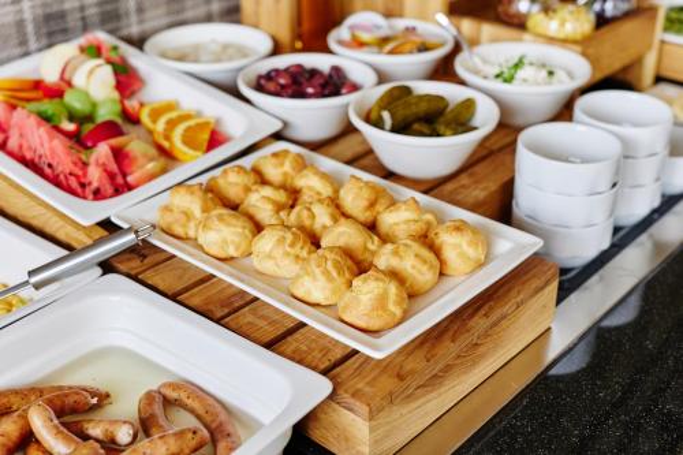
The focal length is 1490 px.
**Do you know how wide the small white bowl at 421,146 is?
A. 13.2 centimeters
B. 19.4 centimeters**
A.

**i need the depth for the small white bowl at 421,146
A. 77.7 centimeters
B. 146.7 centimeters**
B.

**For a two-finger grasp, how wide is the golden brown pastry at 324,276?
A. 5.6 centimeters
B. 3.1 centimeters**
A.

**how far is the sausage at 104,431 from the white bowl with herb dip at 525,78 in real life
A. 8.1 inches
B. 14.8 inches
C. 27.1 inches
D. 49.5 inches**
C.

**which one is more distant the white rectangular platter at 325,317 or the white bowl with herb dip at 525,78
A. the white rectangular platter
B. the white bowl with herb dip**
B.

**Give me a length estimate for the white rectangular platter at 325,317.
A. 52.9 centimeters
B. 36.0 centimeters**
B.

